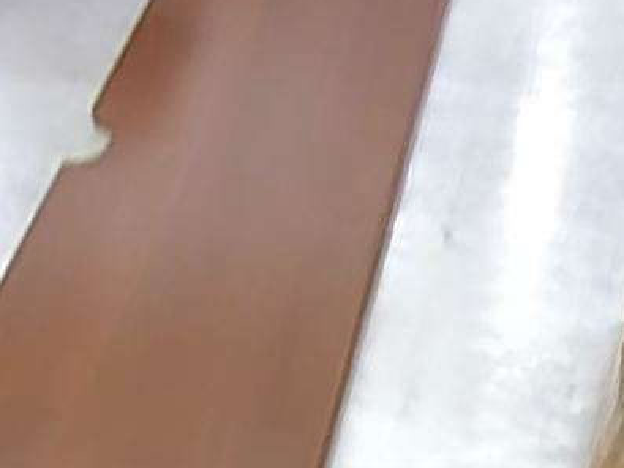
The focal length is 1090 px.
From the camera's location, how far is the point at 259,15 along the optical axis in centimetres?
123.5

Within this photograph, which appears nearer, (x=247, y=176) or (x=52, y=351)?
(x=52, y=351)

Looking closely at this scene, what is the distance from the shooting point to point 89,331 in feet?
3.238

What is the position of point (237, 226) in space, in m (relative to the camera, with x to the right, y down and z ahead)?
(-0.073, -0.007, 1.091)

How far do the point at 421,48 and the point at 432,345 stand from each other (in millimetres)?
362

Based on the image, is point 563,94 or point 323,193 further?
point 563,94

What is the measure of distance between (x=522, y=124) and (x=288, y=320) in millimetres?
705

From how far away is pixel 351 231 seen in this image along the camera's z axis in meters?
1.119

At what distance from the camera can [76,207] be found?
1.075 meters

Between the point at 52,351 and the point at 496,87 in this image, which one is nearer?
the point at 52,351

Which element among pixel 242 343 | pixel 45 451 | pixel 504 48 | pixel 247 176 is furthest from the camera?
pixel 504 48

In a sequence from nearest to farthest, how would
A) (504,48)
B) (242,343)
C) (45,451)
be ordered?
(45,451) → (242,343) → (504,48)

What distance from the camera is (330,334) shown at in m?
1.046

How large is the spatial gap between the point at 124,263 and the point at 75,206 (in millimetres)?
80

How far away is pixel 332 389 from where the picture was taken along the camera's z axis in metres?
1.006

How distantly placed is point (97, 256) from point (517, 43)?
81.0cm

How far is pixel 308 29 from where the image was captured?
4.043ft

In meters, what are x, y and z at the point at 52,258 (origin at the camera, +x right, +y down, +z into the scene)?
(-0.240, 0.023, 1.033)

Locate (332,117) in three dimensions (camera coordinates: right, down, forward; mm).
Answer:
(23, -125, 1175)

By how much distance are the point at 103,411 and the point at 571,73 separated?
964 millimetres

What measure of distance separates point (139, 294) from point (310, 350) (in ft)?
0.549

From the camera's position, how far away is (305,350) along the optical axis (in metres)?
1.029

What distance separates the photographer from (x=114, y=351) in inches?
38.59
